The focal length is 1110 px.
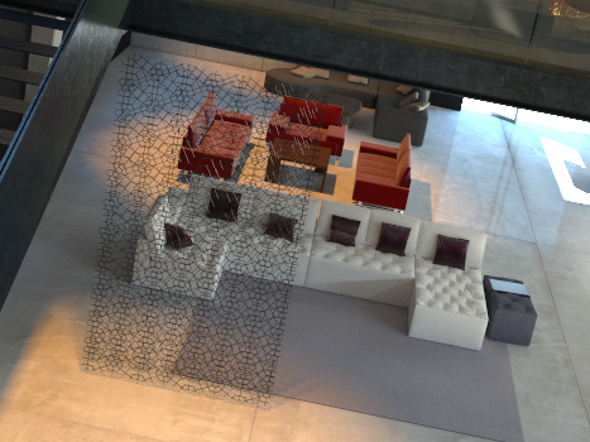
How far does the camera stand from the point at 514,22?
46.0 feet

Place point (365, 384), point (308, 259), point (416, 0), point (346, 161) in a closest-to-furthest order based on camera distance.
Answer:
point (365, 384) < point (308, 259) < point (416, 0) < point (346, 161)

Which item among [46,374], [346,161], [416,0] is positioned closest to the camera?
[46,374]

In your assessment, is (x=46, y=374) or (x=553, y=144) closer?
(x=46, y=374)

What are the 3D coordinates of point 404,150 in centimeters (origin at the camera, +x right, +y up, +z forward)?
(170, 109, 1707)

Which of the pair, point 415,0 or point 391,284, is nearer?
point 391,284

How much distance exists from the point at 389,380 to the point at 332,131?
6.97 meters

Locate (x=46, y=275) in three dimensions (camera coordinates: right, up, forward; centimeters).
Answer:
(-285, -62, 1280)

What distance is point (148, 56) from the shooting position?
882 inches

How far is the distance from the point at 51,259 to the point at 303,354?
10.9 feet

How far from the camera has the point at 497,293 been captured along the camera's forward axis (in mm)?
13479

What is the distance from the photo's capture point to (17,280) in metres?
12.6

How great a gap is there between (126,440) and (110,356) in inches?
56.9

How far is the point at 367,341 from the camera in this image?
12698 millimetres

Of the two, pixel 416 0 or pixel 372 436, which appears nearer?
pixel 372 436

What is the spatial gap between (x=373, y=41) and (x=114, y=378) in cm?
424

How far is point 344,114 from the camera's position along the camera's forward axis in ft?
66.1

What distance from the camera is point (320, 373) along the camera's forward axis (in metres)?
11.9

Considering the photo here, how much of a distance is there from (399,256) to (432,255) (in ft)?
1.47

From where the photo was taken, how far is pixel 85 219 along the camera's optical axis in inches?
569

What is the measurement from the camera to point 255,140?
1864 centimetres

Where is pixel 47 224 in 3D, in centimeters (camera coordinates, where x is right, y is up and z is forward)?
(-313, -3, 1410)

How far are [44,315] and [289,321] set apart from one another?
2.75m
